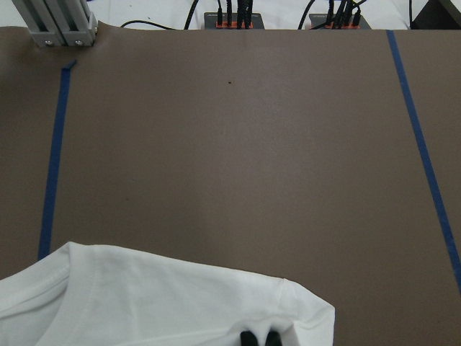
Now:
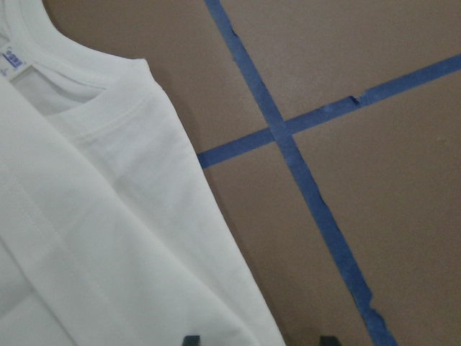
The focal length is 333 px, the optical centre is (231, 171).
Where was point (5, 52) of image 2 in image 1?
out of view
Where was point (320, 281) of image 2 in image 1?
out of view
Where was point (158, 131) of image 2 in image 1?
out of view
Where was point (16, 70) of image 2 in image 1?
out of view
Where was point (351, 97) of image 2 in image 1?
out of view
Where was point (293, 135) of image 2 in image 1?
out of view
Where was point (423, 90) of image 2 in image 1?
out of view
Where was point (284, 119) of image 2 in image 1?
out of view
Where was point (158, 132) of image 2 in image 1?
out of view
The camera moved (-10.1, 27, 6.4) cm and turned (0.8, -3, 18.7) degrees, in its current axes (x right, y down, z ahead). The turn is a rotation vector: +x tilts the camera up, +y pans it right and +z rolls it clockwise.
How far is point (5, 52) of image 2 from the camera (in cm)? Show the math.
Same point in image 1: out of view, so can't triangulate
Depth by eye ≈ 23.7 cm
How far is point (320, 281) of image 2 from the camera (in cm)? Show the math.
Same point in image 1: out of view, so can't triangulate
Depth by eye ≈ 16.1 cm
